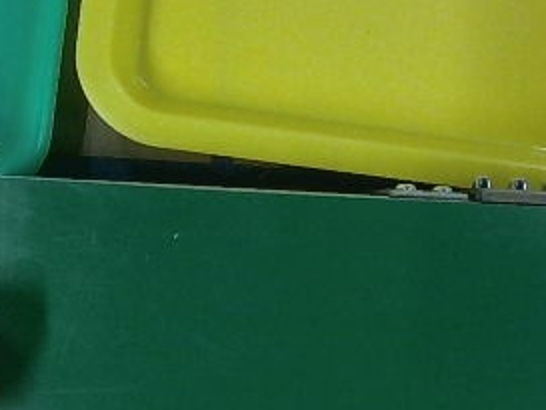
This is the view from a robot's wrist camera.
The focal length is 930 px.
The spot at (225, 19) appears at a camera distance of 41.5 cm.
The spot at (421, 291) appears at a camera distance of 35.6 cm.
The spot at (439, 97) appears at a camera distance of 42.7 cm.
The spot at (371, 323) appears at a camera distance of 35.4 cm.
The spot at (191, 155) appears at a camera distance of 41.4 cm.
